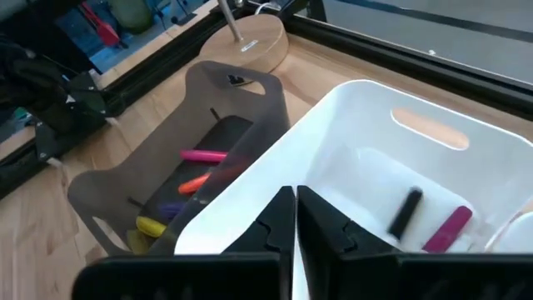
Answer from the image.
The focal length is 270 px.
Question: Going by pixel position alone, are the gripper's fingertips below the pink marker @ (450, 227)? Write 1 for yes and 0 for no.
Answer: 0

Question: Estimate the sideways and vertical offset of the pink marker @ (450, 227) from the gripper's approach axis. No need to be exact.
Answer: 12 cm to the right, 6 cm down

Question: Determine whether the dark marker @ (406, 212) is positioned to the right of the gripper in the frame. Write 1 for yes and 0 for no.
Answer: 1

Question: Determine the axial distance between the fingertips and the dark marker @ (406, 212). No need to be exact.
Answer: about 9 cm

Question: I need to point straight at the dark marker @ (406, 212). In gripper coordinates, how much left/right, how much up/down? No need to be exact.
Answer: 10 cm to the right, 7 cm down

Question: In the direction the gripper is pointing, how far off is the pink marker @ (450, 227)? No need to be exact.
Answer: about 7 cm

